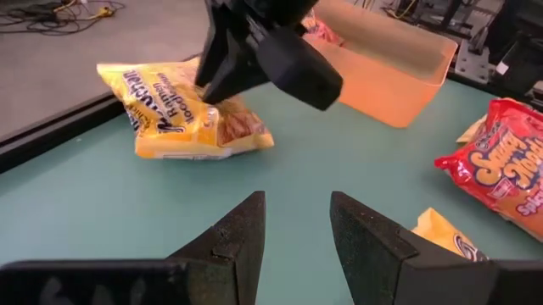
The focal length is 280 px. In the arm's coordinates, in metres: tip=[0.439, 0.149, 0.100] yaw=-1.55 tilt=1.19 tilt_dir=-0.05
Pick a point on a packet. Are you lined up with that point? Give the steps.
Packet: pixel (183, 114)
Where the gripper would land, going straight down: (264, 299)
Gap right in the picture ~ -0.078 m
Gap up in the picture ~ 0.130 m
Picture right, in the arm's axes = (cos(yaw), sin(yaw)) = (cos(-1.55), sin(-1.55)) = (0.021, -1.000)
Picture up, in the arm's axes = (-sin(yaw), cos(yaw)) = (1.000, 0.021)
Move = gap right * picture right + gap up * picture up = -0.078 * (0.021, -1.000) + 0.130 * (1.000, 0.021) = (0.128, 0.081) m
New position = tip + move = (0.439, 0.149) + (0.128, 0.081) = (0.567, 0.230) m
Distance to move = sqrt(0.128**2 + 0.081**2) = 0.151 m
Lined up (within 0.02 m)? 0.151 >= 0.02, so no
